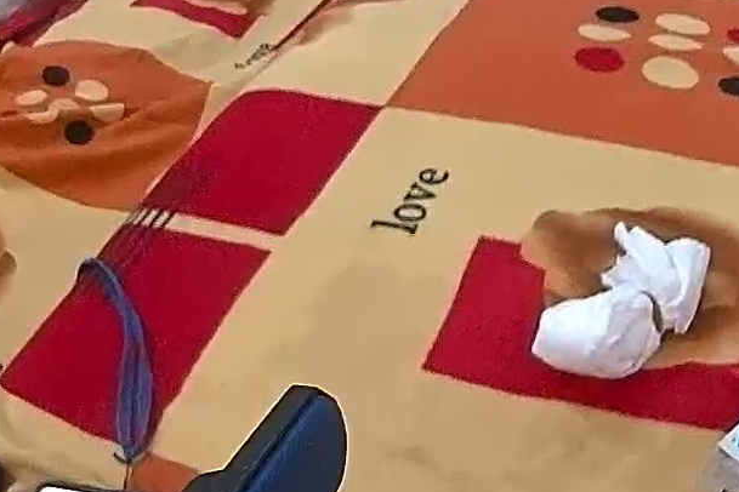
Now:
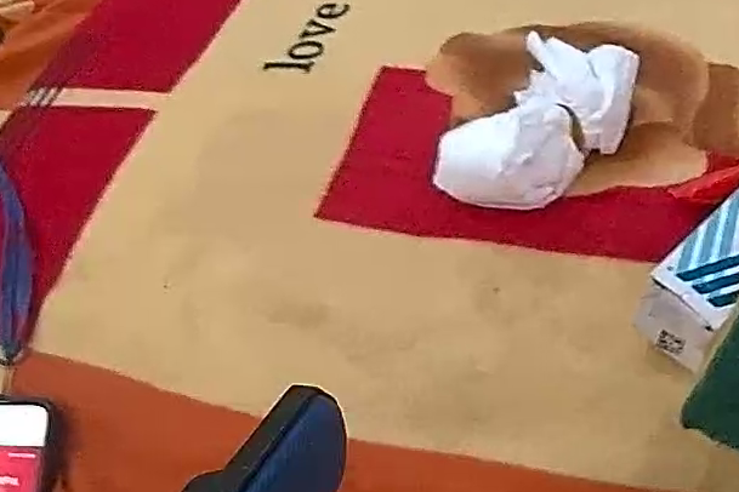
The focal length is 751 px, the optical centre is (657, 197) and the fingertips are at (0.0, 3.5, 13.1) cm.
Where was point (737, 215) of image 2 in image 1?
out of view
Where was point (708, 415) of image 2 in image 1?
out of view
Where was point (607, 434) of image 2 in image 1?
out of view
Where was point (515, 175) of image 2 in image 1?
[605, 353]
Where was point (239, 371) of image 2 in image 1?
out of view
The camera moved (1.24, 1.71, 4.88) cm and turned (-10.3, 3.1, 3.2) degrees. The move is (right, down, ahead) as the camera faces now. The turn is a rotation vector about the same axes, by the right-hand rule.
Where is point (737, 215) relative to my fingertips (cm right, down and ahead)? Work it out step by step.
Match in image 1: out of view, so can't triangulate
Depth by eye ≈ 23.5 cm
Right of the camera = (x − centre x) × depth ÷ focal length = (737 − 657) × 23.5 ÷ 751 = 2.5 cm
Down from the camera = (y − centre y) × depth ÷ focal length = (215 − 197) × 23.5 ÷ 751 = 0.6 cm
Offset = (right, down, depth) − fingertips = (2.5, 0.6, 23.5) − (0.0, 3.5, 13.1) = (2.5, -2.9, 10.4) cm
Is that point where the fingertips would close? no
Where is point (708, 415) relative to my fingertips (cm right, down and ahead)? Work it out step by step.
Match in image 1: out of view, so can't triangulate
Depth by eye ≈ 18.3 cm
Right of the camera ≈ 1.3 cm
Down from the camera ≈ 5.5 cm
Offset = (right, down, depth) − fingertips = (1.3, 5.5, 18.3) − (0.0, 3.5, 13.1) = (1.3, 2.0, 5.2) cm
Is that point where the fingertips would close? no
